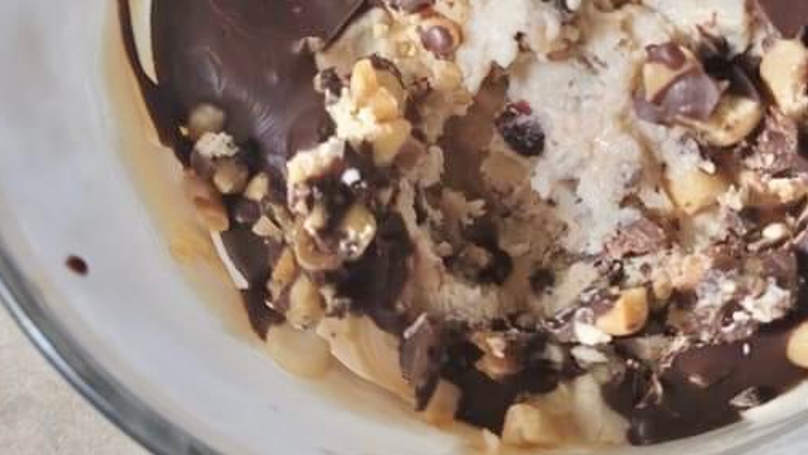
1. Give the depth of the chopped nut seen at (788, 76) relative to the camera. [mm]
411 millimetres
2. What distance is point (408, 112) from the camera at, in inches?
16.2 inches
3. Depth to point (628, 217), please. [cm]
41.3 centimetres
